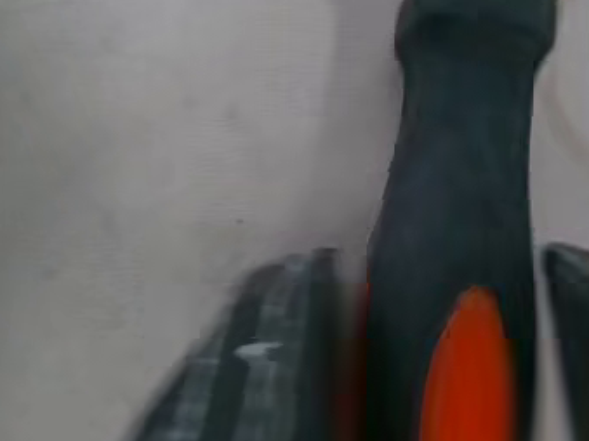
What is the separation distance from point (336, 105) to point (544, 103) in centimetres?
3.7

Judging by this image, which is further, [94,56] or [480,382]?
[94,56]

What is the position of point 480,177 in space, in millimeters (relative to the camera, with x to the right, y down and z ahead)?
(25, -6, 90)

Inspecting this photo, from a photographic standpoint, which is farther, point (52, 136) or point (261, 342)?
point (52, 136)

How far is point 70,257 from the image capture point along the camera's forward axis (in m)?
0.10

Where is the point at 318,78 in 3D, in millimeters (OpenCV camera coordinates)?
(4, -23, 111)

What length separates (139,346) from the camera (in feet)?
0.34

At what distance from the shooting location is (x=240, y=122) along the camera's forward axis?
0.11 meters

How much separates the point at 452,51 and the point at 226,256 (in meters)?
0.05

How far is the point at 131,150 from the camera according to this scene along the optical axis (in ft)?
0.35

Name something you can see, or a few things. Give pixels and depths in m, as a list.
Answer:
- black-and-orange screwdriver (459, 356): 0.082 m

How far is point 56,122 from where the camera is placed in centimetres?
10.7

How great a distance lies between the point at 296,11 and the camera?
4.41 inches

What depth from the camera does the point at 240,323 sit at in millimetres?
78

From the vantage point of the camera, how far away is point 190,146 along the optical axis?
10.8 centimetres

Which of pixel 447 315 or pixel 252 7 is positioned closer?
pixel 447 315

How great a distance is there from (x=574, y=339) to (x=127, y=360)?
63 millimetres

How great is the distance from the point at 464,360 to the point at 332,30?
0.193 ft
